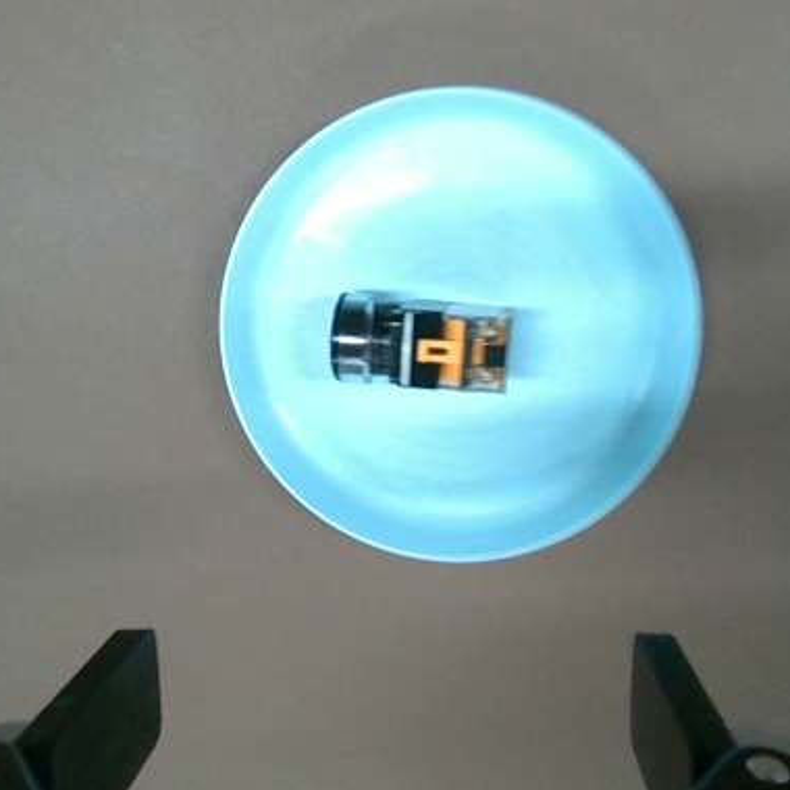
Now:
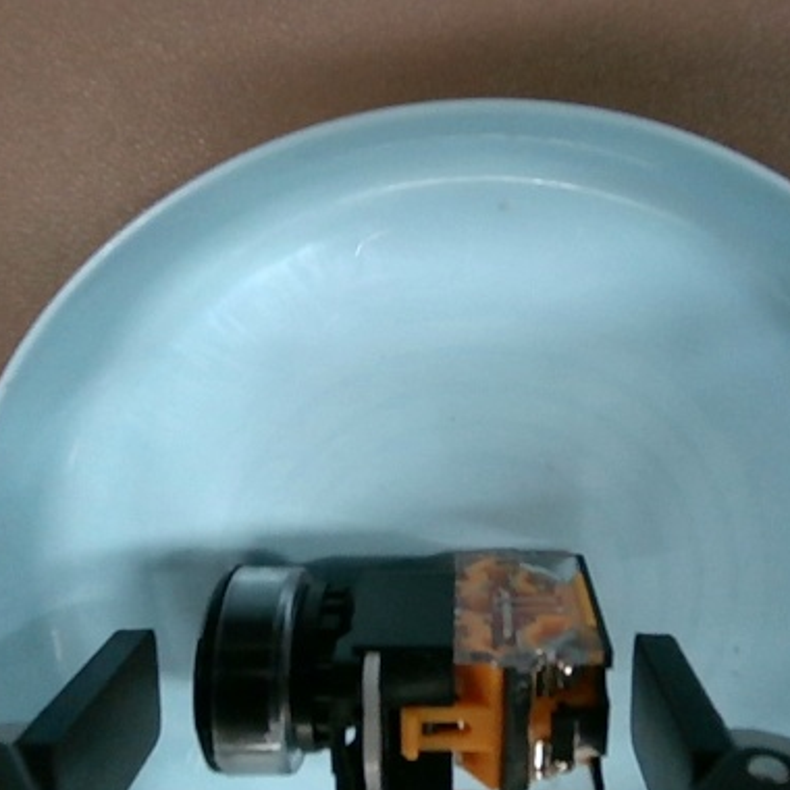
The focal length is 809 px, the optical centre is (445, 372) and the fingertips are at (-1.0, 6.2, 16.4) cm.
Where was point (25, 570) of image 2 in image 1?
[251, 299]
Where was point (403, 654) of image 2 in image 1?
[422, 314]
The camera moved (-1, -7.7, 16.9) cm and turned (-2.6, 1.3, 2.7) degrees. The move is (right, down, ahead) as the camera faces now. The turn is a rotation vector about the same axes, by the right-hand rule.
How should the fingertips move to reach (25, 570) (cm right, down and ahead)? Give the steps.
In image 1: (251, 299)
Lens distortion: small
Corrected for the turn = (251, 299) rotated by (2.6, -1.3, -2.7) degrees = (226, 271)
Shift in y = 271 - 570 = -299 px
Pixels from centre = 271 - 372 = -101 px
Depth = (focal length · move down - pixels from centre · move ahead) / shift = (809 · (-7.7) - (-101) · 16.9) / (-299) = (-6229.3 - (-1706.9)) / (-299) = -4522.4 / (-299) = 15.1 cm
Right of the camera = (x - centre x) · depth / focal length = (25 - 445) · 15.1 / 809 = -7.8 cm
Down from the camera = (y - centre y) · depth / focal length = (570 - 372) · 15.1 / 809 = 3.7 cm
From the fingertips = (right, down, depth) - fingertips = (-7.8, 3.7, 15.1) - (-1.0, 6.2, 16.4) = (-6.8, -2.5, -1.3) cm
Between the fingers? no
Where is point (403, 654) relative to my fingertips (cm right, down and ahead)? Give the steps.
In image 1: (422, 314)
Lens distortion: small
Corrected for the turn = (422, 314) rotated by (2.6, -1.3, -2.7) degrees = (400, 278)
Shift in y = 278 - 654 = -376 px
Pixels from centre = 278 - 372 = -94 px
Depth = (focal length · move down - pixels from centre · move ahead) / shift = (809 · (-7.7) - (-94) · 16.9) / (-376) = (-6229.3 - (-1588.6)) / (-376) = -4640.7 / (-376) = 12.3 cm
Right of the camera = (x - centre x) · depth / focal length = (403 - 445) · 12.3 / 809 = -0.6 cm
Down from the camera = (y - centre y) · depth / focal length = (654 - 372) · 12.3 / 809 = 4.3 cm
From the fingertips = (right, down, depth) - fingertips = (-0.6, 4.3, 12.3) - (-1.0, 6.2, 16.4) = (0.4, -1.9, -4.1) cm
Between the fingers? no
